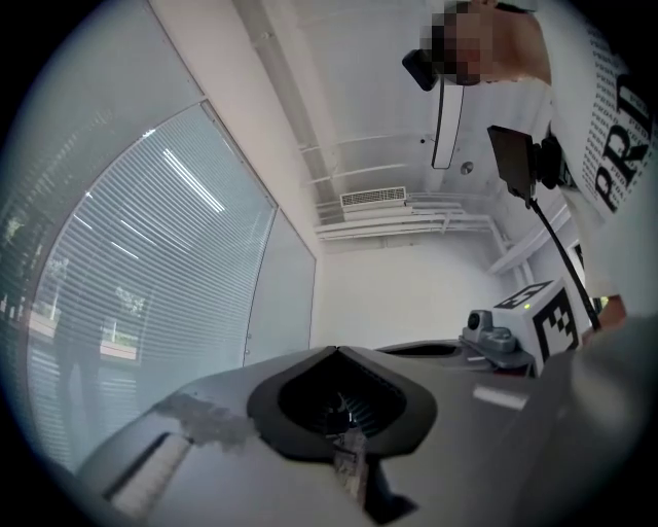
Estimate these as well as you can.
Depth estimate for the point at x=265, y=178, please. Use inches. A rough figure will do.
Roughly 51 inches
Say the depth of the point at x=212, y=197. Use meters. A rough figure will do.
Roughly 0.77 meters
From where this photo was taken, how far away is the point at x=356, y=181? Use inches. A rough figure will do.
Roughly 94 inches
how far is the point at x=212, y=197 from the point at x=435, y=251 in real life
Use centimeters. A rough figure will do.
Roughly 298 centimeters
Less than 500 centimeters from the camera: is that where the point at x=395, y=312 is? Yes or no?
Yes
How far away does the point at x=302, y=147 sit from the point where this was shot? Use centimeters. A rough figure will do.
Roughly 201 centimeters
